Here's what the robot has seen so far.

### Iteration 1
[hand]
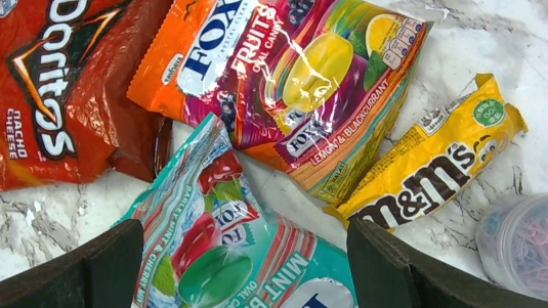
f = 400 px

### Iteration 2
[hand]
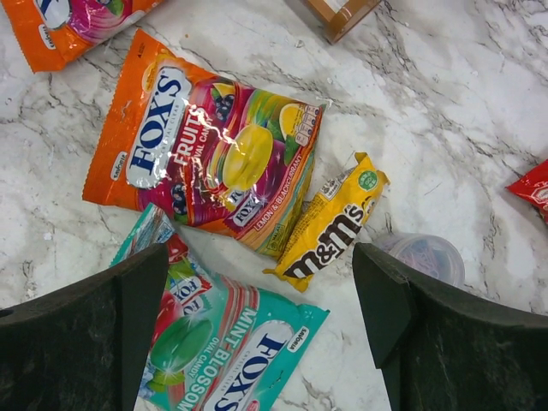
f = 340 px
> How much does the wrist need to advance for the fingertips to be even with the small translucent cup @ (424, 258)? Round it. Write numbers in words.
five centimetres
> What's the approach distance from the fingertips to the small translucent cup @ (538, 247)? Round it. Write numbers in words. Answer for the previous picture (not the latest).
two centimetres
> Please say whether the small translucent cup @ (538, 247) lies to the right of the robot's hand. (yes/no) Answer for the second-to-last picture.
yes
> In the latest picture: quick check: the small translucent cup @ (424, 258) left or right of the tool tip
right
